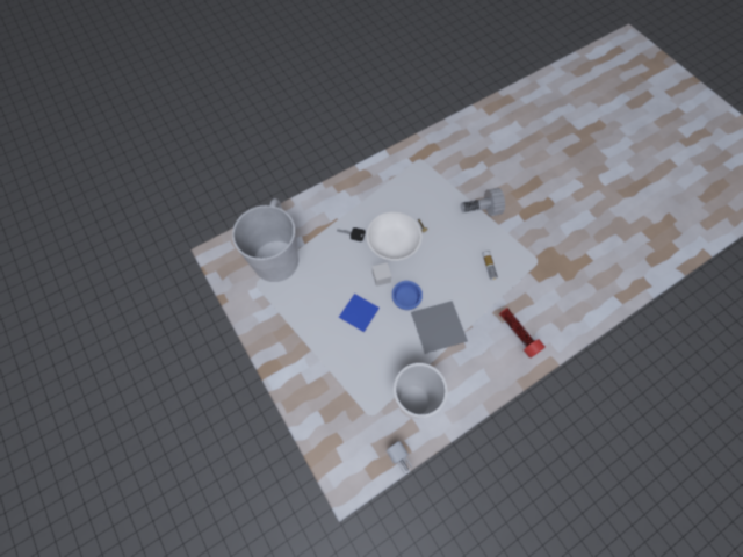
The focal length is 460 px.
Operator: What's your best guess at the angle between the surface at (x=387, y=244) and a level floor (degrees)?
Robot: 2
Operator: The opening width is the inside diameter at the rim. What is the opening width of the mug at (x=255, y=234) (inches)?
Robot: 3.5
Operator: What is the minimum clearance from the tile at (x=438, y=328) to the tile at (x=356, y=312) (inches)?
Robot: 2.0
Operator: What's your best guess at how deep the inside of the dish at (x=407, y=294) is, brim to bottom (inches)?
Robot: 0.5
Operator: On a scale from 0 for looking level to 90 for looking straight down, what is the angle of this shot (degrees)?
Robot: 66
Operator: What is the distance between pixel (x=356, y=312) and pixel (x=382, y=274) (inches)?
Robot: 3.0
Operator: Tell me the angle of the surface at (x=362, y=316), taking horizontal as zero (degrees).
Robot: 0
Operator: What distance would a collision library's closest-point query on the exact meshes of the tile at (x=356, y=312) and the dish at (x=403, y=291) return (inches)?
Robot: 0.9
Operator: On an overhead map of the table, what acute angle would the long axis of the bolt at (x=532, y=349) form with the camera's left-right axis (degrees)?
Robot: 57
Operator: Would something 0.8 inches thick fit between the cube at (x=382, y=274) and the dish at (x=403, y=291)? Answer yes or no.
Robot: No
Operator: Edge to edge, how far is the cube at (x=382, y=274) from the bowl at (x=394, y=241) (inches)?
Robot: 0.3
